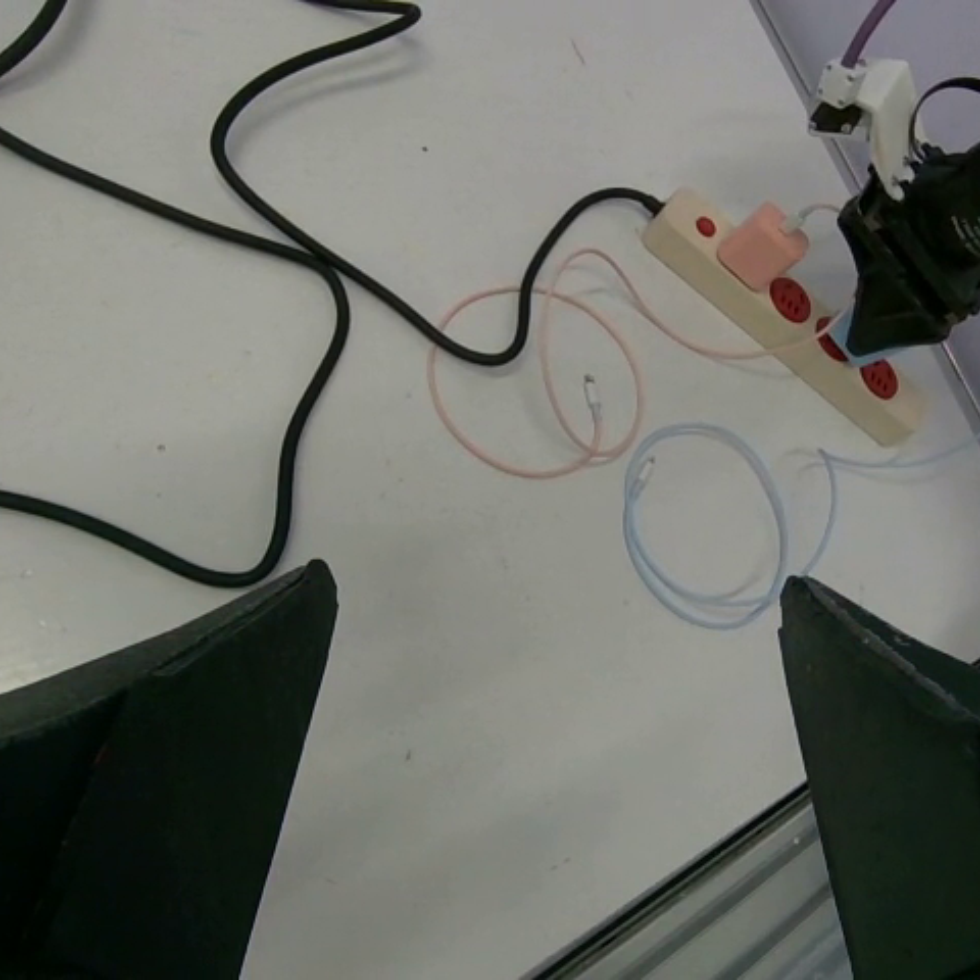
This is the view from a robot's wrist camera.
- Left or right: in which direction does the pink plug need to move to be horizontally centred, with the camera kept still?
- left
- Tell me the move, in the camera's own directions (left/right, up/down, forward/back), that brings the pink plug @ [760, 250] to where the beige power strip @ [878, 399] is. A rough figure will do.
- 0.10 m right, 0.09 m down, 0.06 m forward
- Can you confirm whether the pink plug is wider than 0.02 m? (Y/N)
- Y
